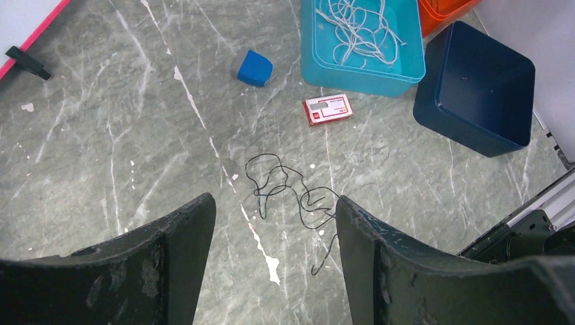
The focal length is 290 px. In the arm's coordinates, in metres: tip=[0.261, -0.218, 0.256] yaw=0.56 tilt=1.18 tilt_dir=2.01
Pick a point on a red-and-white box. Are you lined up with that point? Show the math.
Red-and-white box: at (328, 108)
Going straight down, the gripper lands at: (231, 227)
Offset right in the picture ~ 0.132 m
Offset up in the picture ~ 0.175 m
Picture right, in the arm's axes = (cos(yaw), sin(yaw)) = (cos(0.56), sin(0.56)) = (0.847, 0.531)
Picture up, in the arm's axes = (-sin(yaw), cos(yaw)) = (-0.531, 0.847)
Move = offset right * picture right + offset up * picture up = 0.132 * (0.847, 0.531) + 0.175 * (-0.531, 0.847) = (0.019, 0.218) m
Goal = tip + move = (0.261, -0.218) + (0.019, 0.218) = (0.280, 0.000) m
Length of the move = sqrt(0.019**2 + 0.218**2) = 0.219 m
Lined up (within 0.02 m)? 0.219 >= 0.02, so no
